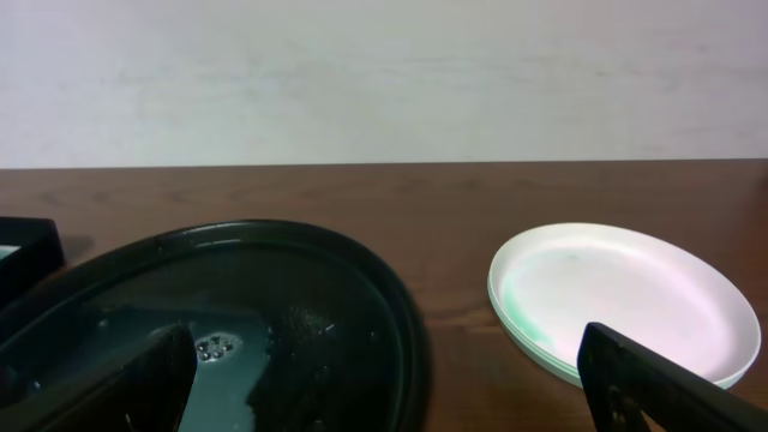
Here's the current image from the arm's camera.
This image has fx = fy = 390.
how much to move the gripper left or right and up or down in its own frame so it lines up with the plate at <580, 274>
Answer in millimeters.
180 millimeters to the right and 125 millimeters down.
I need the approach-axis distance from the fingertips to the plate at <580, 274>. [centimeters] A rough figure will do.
23 centimeters.
